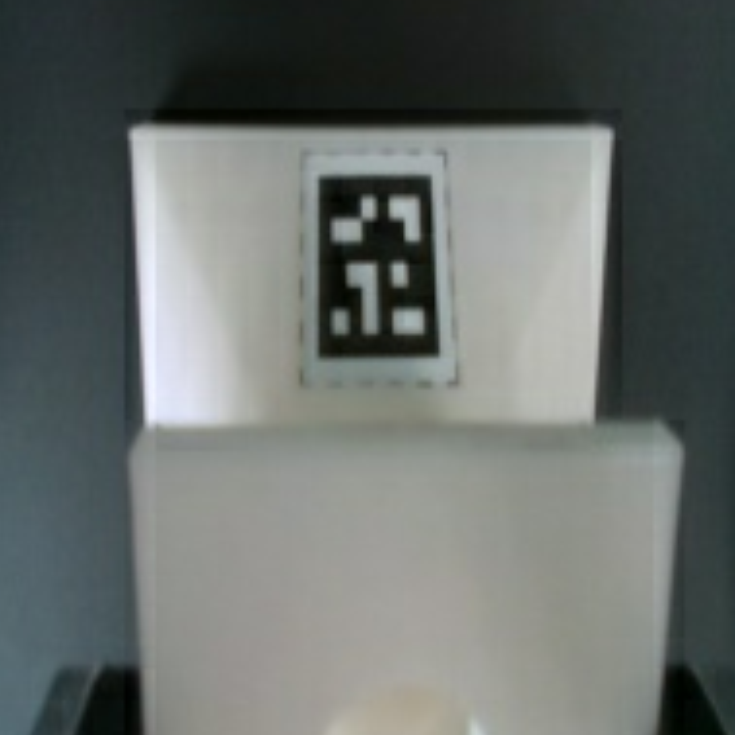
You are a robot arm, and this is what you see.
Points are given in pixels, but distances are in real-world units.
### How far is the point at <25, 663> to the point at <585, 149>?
approximately 13.0 centimetres

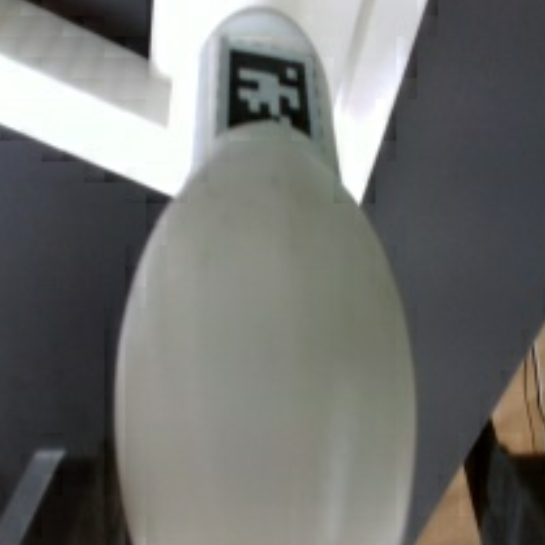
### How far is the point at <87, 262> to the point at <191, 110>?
approximately 14.0 centimetres

